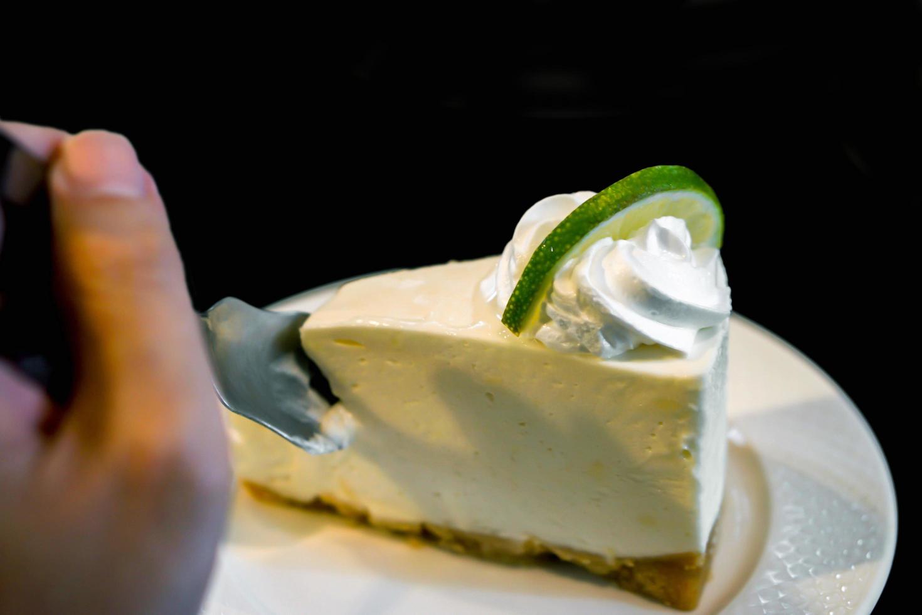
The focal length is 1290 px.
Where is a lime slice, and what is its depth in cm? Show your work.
Pixel: (615, 224)
Opposite edges: (502, 312), (704, 180)
Span in the image = sqrt((704 - 502)^2 + (312 - 180)^2) = 241 px
Real span ≈ 4.7 cm
Distance from the camera = focal length * real span / span in the image = 1290 * 4.7 / 241 = 25.2 cm
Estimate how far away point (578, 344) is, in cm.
25.1
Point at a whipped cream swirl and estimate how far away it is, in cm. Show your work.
Pixel: (618, 286)
Opposite edges: (496, 269), (729, 300)
Span in the image = sqrt((729 - 496)^2 + (300 - 269)^2) = 235 px
Real span ≈ 4.6 cm
Distance from the camera = focal length * real span / span in the image = 1290 * 4.6 / 235 = 25.3 cm
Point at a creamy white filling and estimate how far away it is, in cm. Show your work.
Pixel: (504, 424)
Opposite edges: (231, 420), (722, 469)
Span in the image = sqrt((722 - 231)^2 + (469 - 420)^2) = 493 px
Real span ≈ 10.4 cm
Distance from the camera = focal length * real span / span in the image = 1290 * 10.4 / 493 = 27.2 cm
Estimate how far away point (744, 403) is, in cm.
31.2
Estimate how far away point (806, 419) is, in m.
0.301
